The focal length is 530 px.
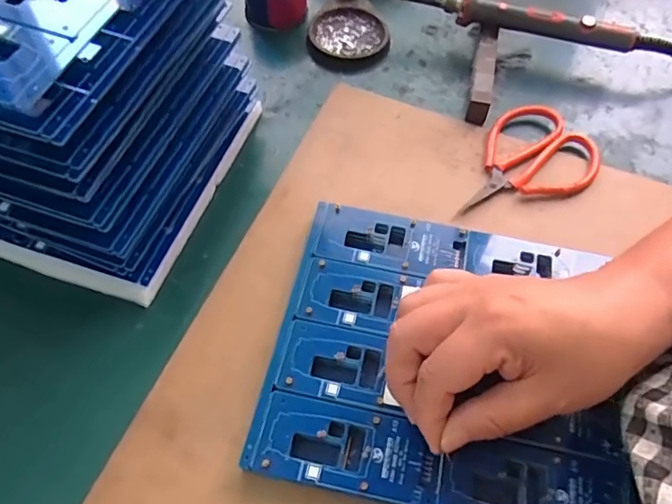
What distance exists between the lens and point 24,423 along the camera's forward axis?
302 mm

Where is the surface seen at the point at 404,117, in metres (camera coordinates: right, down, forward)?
(0.052, -0.101, 0.398)

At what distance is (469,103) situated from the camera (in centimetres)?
39.1

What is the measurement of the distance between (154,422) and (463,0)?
366 mm

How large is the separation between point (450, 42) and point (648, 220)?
219mm

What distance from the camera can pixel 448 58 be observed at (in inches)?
17.55

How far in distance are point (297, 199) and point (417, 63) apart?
0.167 metres

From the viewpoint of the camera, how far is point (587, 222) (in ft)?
1.124

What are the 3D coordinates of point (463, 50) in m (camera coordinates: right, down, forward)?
(0.109, -0.172, 0.451)

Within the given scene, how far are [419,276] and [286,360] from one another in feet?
0.301

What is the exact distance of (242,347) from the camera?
1.020 feet

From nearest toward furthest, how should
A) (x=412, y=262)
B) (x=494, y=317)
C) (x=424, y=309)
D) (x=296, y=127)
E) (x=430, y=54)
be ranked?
(x=494, y=317)
(x=424, y=309)
(x=412, y=262)
(x=296, y=127)
(x=430, y=54)

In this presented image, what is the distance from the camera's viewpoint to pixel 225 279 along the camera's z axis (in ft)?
1.099

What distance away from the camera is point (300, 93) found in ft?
1.356

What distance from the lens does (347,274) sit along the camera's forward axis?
1.039 feet

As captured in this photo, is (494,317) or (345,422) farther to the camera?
(345,422)

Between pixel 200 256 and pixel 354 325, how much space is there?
0.112m

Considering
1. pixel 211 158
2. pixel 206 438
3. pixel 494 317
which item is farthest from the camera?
pixel 211 158

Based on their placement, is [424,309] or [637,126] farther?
[637,126]

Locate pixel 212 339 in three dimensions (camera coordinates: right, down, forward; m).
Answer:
(-0.071, 0.051, 0.311)

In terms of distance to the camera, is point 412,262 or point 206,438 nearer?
point 206,438

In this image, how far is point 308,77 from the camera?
42.4 centimetres

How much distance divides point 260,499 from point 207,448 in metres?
0.038
